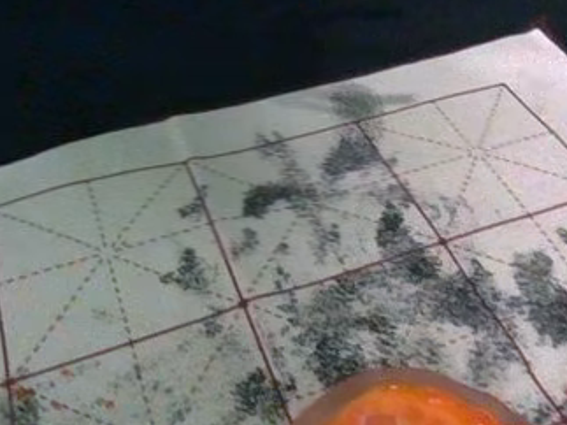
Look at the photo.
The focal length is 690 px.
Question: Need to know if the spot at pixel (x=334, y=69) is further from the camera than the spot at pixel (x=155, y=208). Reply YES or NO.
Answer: YES

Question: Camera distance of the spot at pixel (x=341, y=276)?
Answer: ~31.3cm

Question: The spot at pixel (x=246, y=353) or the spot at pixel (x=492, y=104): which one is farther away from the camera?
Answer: the spot at pixel (x=492, y=104)

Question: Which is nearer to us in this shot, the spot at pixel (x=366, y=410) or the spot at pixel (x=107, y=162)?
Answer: the spot at pixel (x=366, y=410)

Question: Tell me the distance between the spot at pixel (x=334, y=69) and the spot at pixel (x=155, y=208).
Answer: ~14.9cm

